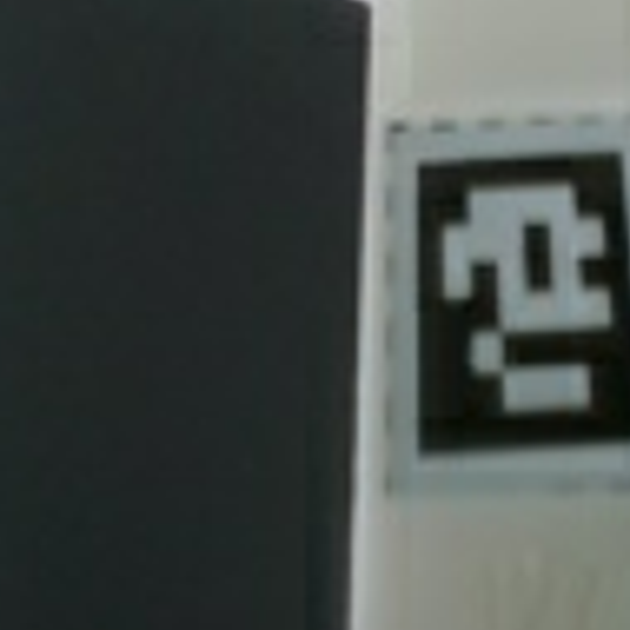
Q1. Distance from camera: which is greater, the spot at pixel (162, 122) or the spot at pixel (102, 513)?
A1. The spot at pixel (102, 513)

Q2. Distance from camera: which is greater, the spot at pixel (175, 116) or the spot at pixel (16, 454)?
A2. The spot at pixel (16, 454)

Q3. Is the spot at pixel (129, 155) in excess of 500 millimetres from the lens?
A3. No

